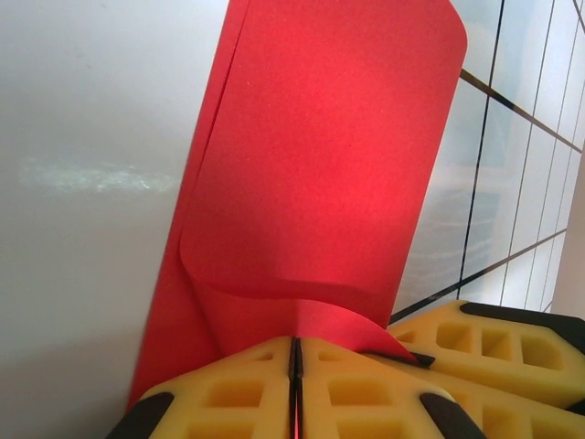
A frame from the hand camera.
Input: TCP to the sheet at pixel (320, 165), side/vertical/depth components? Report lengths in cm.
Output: right 0.6 centimeters, up 4.4 centimeters and forward 2.2 centimeters
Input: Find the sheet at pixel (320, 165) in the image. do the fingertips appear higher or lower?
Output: lower
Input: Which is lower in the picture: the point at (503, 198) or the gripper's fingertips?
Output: the gripper's fingertips
